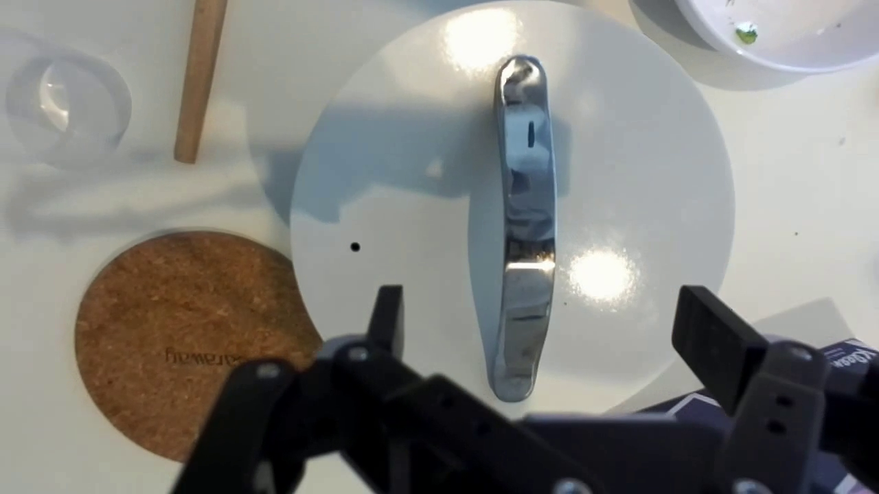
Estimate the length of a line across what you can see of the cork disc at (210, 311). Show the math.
True size ≈ 17.6 cm
Endpoints: (94, 401), (284, 256)
Size in the image = √((284 - 94)² + (401 - 256)²) = 239 px
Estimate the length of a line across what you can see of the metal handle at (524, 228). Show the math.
True size ≈ 1.8 cm
Endpoints: (505, 228), (556, 229)
Size in the image = √((556 - 505)² + (229 - 228)²) = 51 px
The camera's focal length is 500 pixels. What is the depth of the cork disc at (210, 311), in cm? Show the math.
Distance = focal length · true size / size in the image = 500 · 17.6 / 239 = 36.8 cm
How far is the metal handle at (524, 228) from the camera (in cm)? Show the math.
Distance = focal length · true size / size in the image = 500 · 1.8 / 51 = 17.6 cm
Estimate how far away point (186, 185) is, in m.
0.34
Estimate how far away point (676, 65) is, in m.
0.21
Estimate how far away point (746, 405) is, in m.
0.09
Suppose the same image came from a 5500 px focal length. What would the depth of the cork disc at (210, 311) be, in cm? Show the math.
Distance = focal length · true size / size in the image = 5500 · 17.6 / 239 = 405.0 cm
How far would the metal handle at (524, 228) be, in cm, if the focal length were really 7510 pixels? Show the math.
Distance = focal length · true size / size in the image = 7510 · 1.8 / 51 = 265.1 cm
